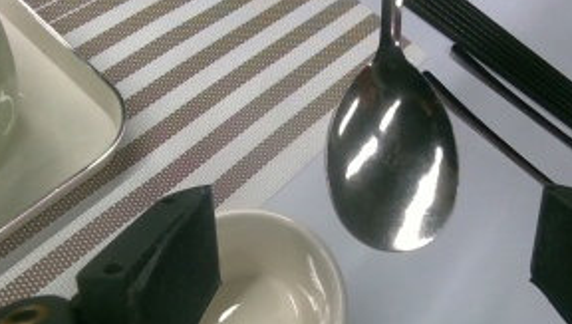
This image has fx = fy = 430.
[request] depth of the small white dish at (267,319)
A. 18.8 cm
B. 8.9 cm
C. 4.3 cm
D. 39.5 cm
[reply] A. 18.8 cm
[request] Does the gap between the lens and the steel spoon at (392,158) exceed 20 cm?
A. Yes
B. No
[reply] B. No
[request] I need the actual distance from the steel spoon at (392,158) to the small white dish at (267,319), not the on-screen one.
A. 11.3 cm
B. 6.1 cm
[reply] A. 11.3 cm
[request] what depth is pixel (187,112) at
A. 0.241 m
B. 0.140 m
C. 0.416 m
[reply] A. 0.241 m
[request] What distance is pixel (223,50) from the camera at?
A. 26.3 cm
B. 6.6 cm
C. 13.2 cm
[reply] A. 26.3 cm
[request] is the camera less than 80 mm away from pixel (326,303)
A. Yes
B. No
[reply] B. No
